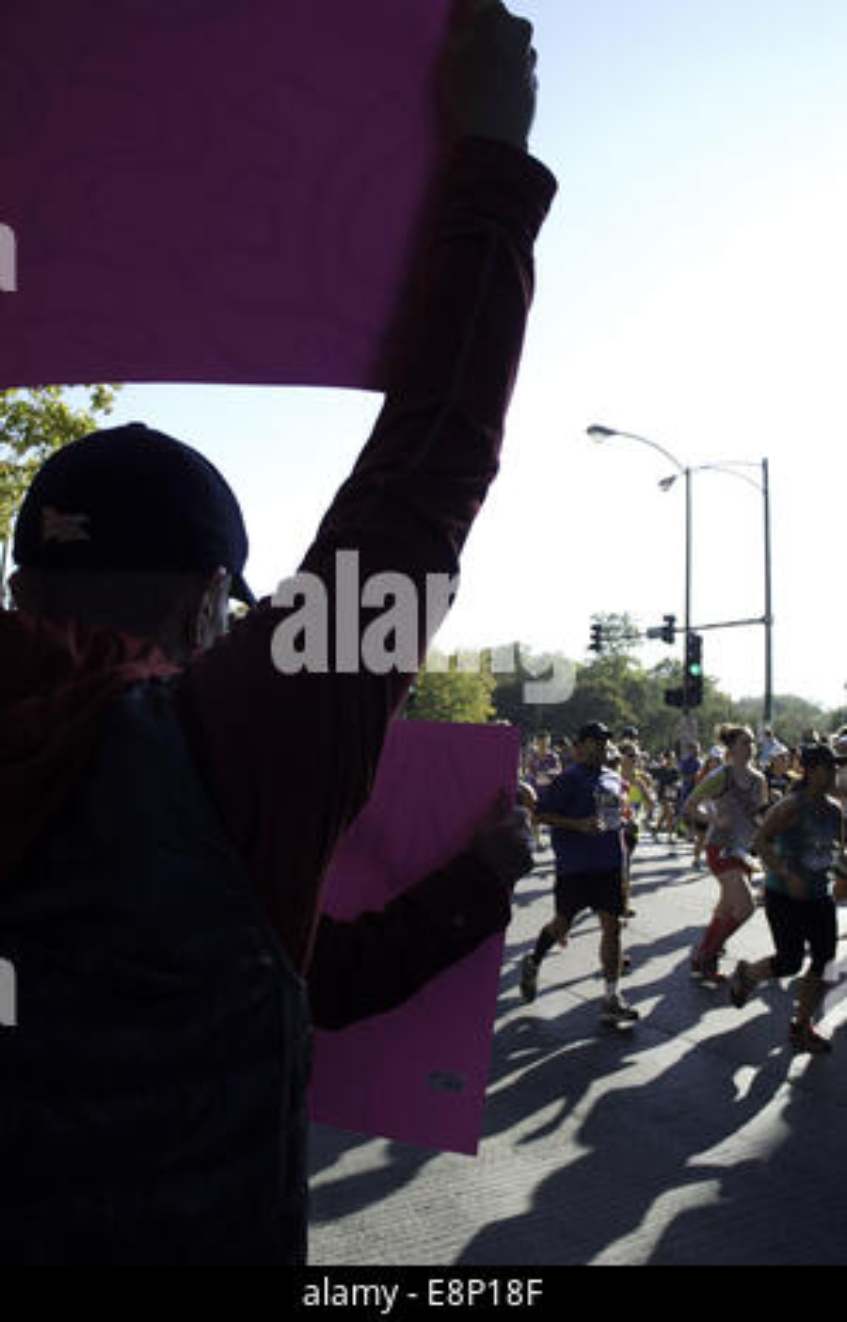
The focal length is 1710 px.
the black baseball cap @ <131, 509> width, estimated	0.5 feet
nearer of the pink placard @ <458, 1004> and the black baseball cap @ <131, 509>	the black baseball cap
